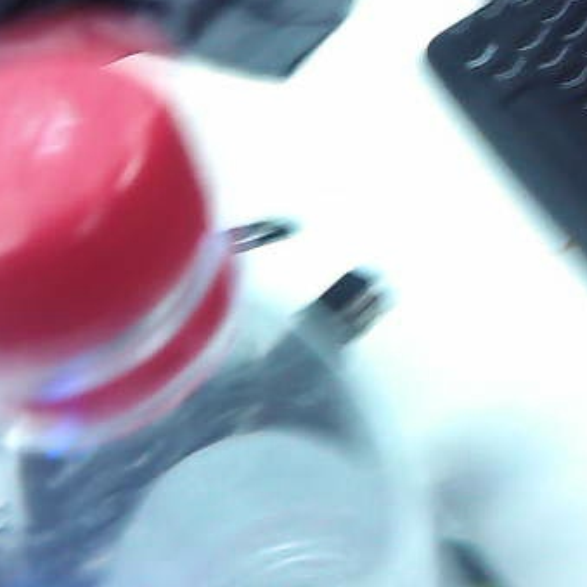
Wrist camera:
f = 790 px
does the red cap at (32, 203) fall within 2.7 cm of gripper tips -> no
